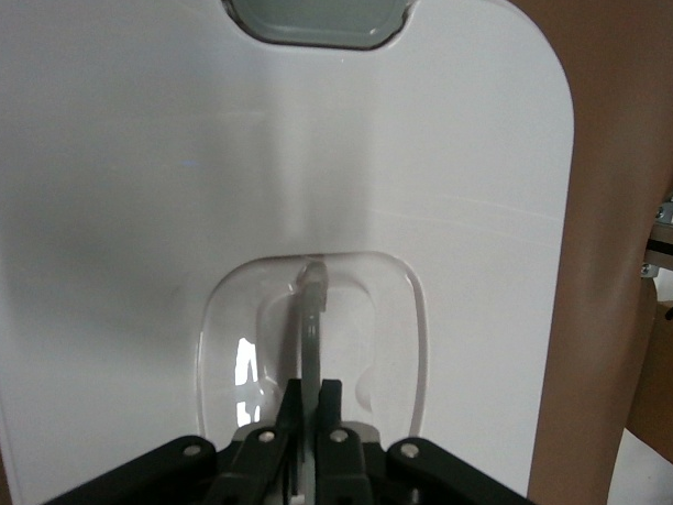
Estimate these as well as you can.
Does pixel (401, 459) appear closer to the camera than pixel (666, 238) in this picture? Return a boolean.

True

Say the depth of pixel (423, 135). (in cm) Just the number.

19.3

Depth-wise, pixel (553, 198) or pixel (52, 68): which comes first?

pixel (52, 68)

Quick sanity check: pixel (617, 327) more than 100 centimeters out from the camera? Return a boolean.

False

